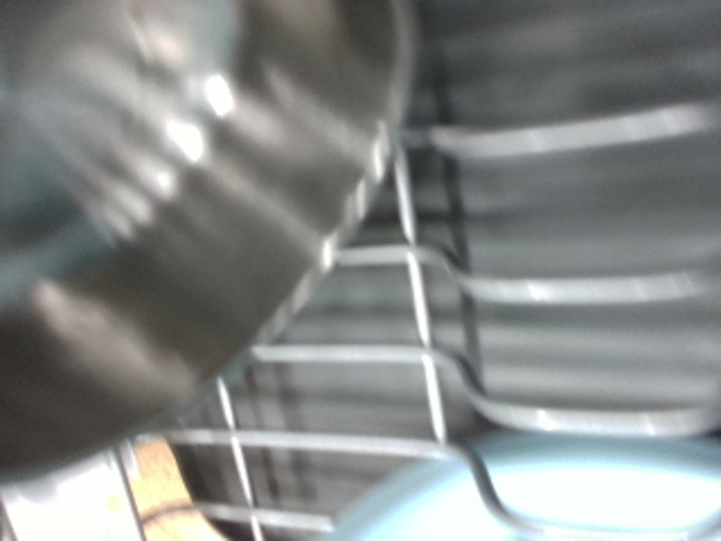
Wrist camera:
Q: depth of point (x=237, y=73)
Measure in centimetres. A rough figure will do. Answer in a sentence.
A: Relative to the camera, point (x=237, y=73) sits at a depth of 19 cm.
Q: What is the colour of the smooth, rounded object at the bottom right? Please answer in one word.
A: Blue
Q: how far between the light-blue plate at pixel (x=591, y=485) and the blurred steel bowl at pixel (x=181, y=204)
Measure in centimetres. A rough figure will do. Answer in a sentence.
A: The straight-line distance between the light-blue plate at pixel (x=591, y=485) and the blurred steel bowl at pixel (x=181, y=204) is 13 cm.
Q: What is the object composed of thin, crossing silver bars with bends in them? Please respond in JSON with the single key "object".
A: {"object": "wire rack"}
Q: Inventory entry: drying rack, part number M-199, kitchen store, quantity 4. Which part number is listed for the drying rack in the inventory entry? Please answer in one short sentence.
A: The listed part number is M-199.
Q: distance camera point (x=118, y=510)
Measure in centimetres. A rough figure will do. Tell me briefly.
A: In camera coordinates, point (x=118, y=510) has a depth of 21 cm.
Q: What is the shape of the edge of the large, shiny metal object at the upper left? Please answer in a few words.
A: Curved, like a circular arc
